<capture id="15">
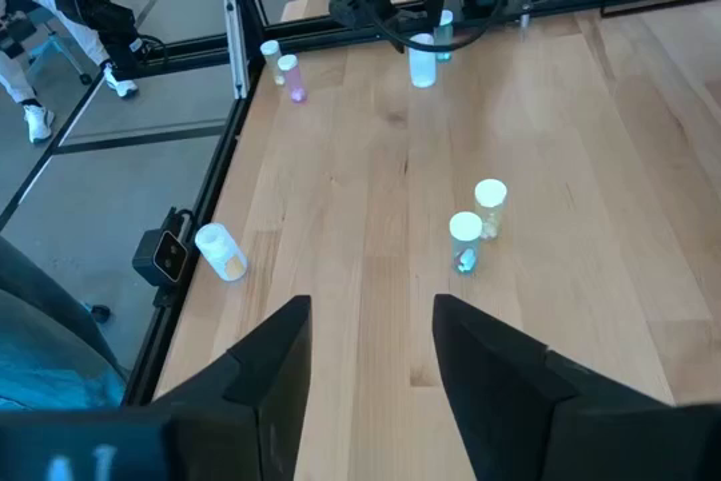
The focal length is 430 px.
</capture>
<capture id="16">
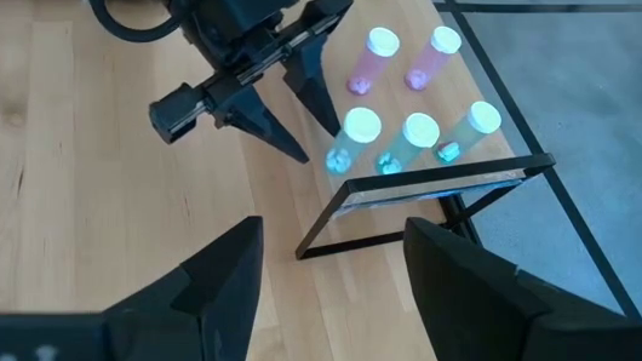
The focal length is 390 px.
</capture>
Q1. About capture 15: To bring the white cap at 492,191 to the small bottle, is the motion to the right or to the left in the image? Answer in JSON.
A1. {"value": "left"}

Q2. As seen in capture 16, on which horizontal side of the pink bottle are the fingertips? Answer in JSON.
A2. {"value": "left"}

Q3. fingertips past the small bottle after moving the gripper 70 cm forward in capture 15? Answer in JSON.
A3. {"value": true}

